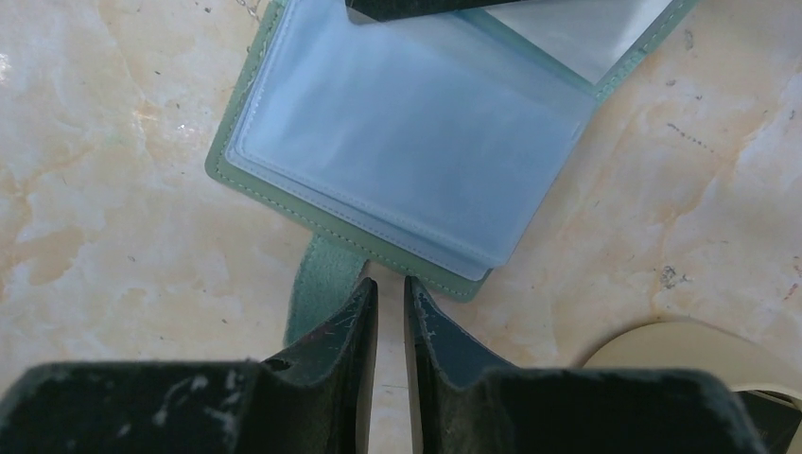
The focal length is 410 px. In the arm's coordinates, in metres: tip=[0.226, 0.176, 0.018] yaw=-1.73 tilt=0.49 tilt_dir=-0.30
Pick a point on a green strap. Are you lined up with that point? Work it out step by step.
Green strap: pixel (329, 270)
Where the gripper would land: (389, 278)
Offset right in the picture ≈ -0.022 m
Offset up in the picture ≈ 0.006 m
Picture right, in the arm's axes = (cos(yaw), sin(yaw)) = (cos(-1.73), sin(-1.73)) = (-0.159, -0.987)
Picture up, in the arm's axes = (-sin(yaw), cos(yaw)) = (0.987, -0.159)
Move = offset right × picture right + offset up × picture up = -0.022 × (-0.159, -0.987) + 0.006 × (0.987, -0.159) = (0.009, 0.021) m
New position = tip + move = (0.226, 0.176) + (0.009, 0.021) = (0.235, 0.197) m
Length of the move = √(0.009² + 0.021²) = 0.023 m
Lined up (within 0.02 m)? 0.023 ≥ 0.02, so no
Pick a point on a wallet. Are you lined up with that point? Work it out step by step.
Wallet: pixel (402, 125)
Where the gripper would land: (389, 278)
Offset right in the picture ≈ 0.003 m
Offset up in the picture ≈ 0.058 m
Picture right, in the arm's axes = (cos(yaw), sin(yaw)) = (cos(-1.73), sin(-1.73)) = (-0.159, -0.987)
Picture up, in the arm's axes = (-sin(yaw), cos(yaw)) = (0.987, -0.159)
Move = offset right × picture right + offset up × picture up = 0.003 × (-0.159, -0.987) + 0.058 × (0.987, -0.159) = (0.057, -0.012) m
New position = tip + move = (0.226, 0.176) + (0.057, -0.012) = (0.283, 0.164) m
Length of the move = √(0.057² + (-0.012)²) = 0.058 m
Lined up (within 0.02 m)? 0.058 ≥ 0.02, so no
